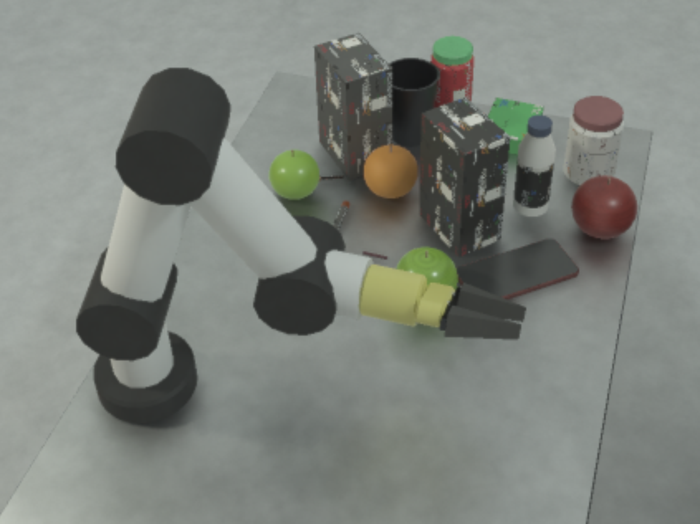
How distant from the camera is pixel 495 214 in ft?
4.362

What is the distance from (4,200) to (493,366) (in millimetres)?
1551

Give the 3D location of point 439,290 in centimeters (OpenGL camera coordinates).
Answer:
(9.2, -2.9, -110.7)

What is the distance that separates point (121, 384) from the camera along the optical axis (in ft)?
3.848

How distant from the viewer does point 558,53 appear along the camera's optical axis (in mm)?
2780

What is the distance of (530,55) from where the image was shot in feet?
9.113

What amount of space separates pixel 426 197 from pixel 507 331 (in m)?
0.351

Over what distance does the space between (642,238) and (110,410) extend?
4.689 ft

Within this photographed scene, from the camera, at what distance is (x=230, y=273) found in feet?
4.390

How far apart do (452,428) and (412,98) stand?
482mm

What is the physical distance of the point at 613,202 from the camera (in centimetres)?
131.3

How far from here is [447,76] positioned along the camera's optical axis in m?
1.470

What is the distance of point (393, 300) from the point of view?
1.082 meters

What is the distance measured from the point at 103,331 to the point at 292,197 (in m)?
0.400

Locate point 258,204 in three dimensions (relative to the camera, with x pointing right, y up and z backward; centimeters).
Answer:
(-8.6, 5.5, -101.0)

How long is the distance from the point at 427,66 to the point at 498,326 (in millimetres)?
540

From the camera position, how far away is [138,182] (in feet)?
3.071

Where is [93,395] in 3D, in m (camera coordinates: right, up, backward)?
(-0.288, -0.150, -1.207)
